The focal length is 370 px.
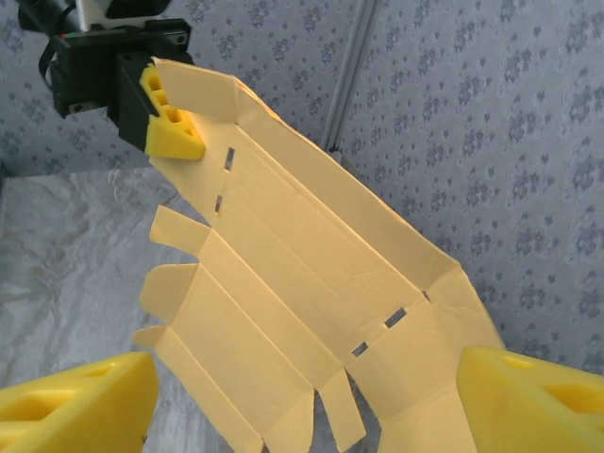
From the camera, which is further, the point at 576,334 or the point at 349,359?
the point at 576,334

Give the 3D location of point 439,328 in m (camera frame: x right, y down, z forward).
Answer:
(0.069, 0.052, 0.185)

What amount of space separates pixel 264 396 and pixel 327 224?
0.177 metres

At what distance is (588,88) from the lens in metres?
0.461

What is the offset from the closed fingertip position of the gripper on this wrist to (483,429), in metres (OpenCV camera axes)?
(0.040, 0.011, -0.010)

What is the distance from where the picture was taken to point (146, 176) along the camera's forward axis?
0.744 metres

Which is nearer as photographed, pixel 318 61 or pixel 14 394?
pixel 14 394

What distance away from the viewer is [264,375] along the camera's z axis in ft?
0.989

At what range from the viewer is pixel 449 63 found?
64.1cm

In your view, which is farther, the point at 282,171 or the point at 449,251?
the point at 449,251

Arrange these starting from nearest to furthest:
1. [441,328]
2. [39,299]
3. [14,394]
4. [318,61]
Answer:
[14,394] < [441,328] < [39,299] < [318,61]

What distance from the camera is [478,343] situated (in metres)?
0.168

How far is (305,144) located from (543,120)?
0.479 meters

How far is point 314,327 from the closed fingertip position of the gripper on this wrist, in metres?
0.163

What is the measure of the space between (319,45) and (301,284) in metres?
0.713

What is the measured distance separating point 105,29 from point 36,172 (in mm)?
643

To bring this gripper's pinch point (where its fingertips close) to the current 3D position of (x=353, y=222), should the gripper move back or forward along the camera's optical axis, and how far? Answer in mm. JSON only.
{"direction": "forward", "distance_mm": 106}

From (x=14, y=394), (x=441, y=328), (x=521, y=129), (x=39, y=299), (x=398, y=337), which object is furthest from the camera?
(x=521, y=129)

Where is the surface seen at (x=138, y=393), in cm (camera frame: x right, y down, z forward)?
(-3.8, 3.9, 8.5)

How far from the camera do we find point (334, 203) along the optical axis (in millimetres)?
202

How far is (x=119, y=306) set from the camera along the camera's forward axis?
1.730 feet

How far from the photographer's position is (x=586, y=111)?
467mm

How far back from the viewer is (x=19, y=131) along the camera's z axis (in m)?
0.678

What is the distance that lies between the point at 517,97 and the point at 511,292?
11.94 inches

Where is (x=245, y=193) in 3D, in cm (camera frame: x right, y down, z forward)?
(-3.9, -2.2, 24.8)

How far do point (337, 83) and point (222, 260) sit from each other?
0.717 m

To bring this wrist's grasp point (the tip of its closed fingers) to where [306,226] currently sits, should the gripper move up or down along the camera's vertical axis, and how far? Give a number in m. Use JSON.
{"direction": "up", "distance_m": 0.035}
